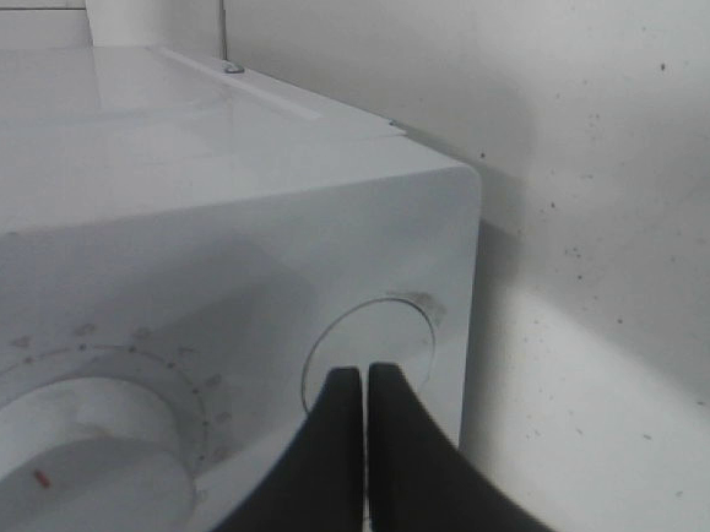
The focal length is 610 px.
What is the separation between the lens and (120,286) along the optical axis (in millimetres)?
108

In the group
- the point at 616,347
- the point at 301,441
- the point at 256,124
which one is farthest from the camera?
the point at 256,124

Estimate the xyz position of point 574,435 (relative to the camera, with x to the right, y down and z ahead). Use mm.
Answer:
(53, 41, 150)

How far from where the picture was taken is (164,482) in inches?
4.27

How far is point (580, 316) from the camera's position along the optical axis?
0.470ft

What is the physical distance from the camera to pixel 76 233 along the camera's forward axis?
10.2 centimetres

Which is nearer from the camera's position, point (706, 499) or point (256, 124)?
point (706, 499)

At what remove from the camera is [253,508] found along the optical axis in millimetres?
72

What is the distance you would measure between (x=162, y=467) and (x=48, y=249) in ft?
0.14

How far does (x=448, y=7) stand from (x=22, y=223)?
0.411ft

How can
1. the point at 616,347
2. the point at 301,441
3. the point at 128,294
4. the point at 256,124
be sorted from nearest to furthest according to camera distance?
1. the point at 301,441
2. the point at 128,294
3. the point at 616,347
4. the point at 256,124

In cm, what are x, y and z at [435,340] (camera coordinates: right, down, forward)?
(2.0, 1.8, 15.0)

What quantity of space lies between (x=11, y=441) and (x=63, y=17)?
0.81 m

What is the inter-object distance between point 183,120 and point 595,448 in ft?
0.45

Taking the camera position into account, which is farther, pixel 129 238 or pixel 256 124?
pixel 256 124

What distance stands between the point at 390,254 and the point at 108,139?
0.08 m

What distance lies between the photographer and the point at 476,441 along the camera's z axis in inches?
7.28

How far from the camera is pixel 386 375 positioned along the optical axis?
0.366 feet

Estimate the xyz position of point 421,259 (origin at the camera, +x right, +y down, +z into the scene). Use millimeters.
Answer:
(15, -2, 139)

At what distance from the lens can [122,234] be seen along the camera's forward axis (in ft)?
0.35

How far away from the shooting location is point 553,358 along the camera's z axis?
153 millimetres

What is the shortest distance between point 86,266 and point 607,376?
0.11 metres

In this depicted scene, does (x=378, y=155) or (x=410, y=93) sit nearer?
(x=378, y=155)
